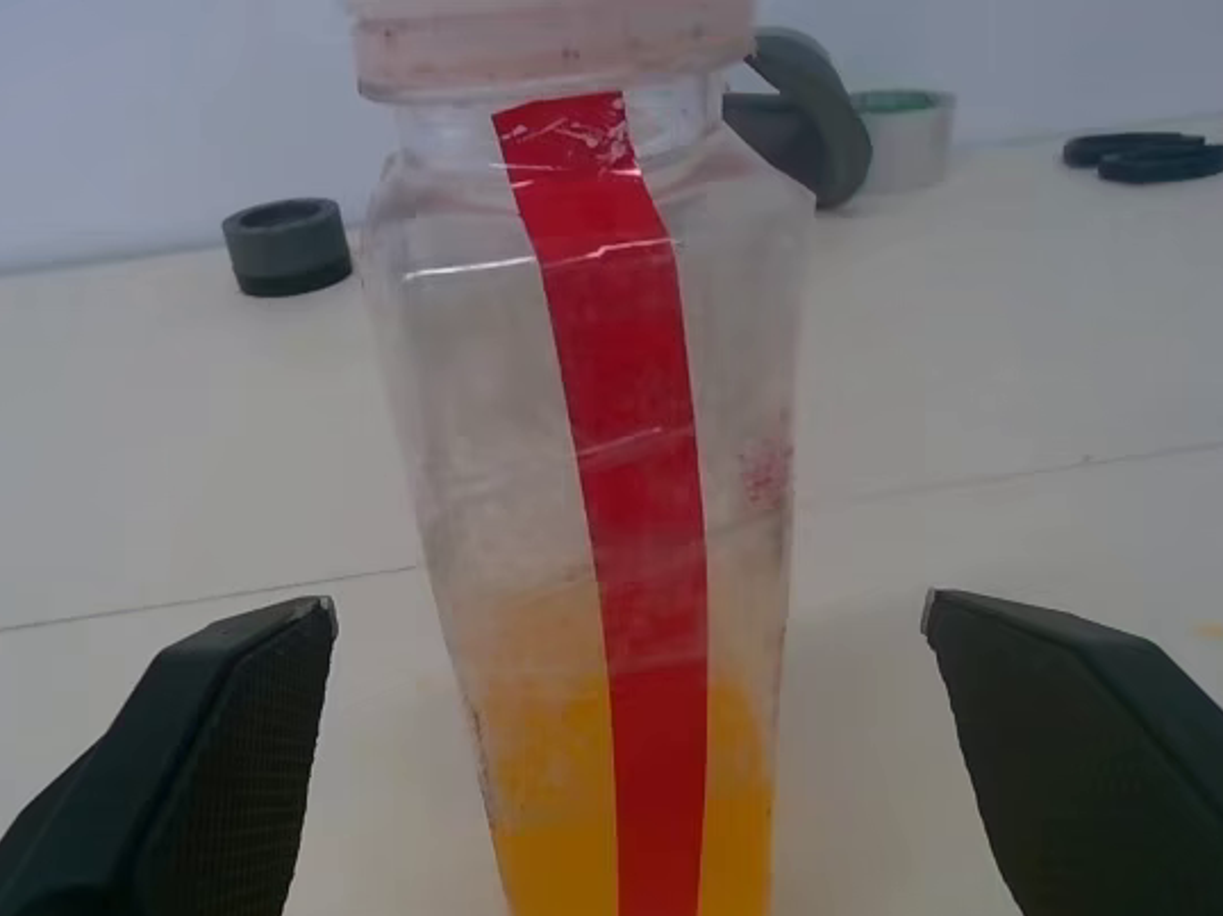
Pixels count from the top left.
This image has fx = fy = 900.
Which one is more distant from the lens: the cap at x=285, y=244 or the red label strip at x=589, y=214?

The cap.

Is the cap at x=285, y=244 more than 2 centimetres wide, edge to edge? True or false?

True.

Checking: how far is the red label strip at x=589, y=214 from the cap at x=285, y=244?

0.421 metres

